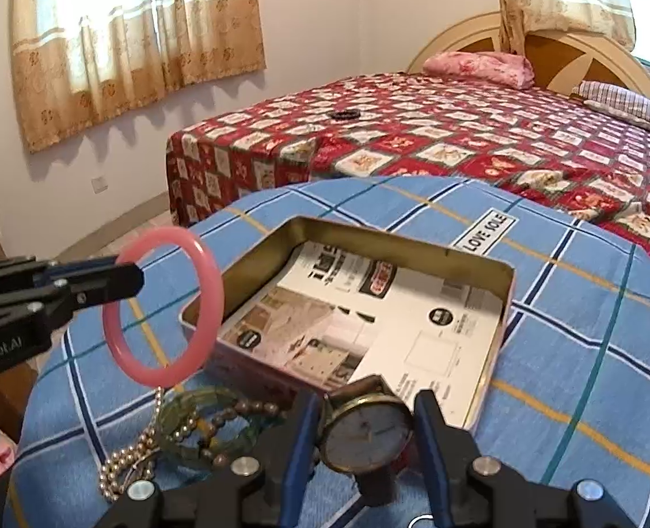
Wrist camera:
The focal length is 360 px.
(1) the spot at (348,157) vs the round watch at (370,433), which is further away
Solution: The spot at (348,157)
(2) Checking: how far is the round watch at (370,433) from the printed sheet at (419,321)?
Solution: 16.4 centimetres
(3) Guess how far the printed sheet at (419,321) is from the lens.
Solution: 25.7 centimetres
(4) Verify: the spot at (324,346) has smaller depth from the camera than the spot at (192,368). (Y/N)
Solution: N
